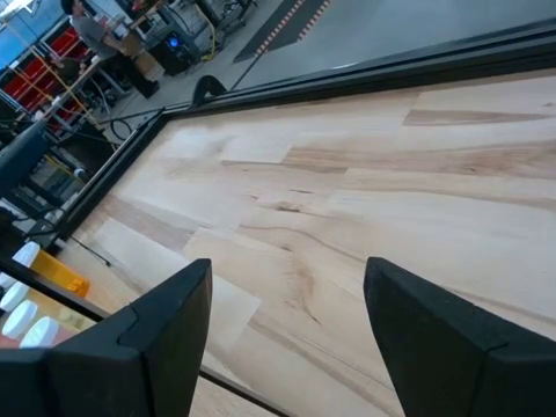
> How much farther into the scene does the point at (x=273, y=50) lie than the point at (x=269, y=203)? Reply in plain English.
283.4 centimeters more distance.
> How much farther into the scene does the point at (x=331, y=227) lie than the point at (x=180, y=319)? Reply in plain English.
21.1 centimeters more distance.
> How much farther into the scene does the point at (x=28, y=45) lie than the point at (x=43, y=330)? Reply in plain English.
335.0 centimeters more distance.
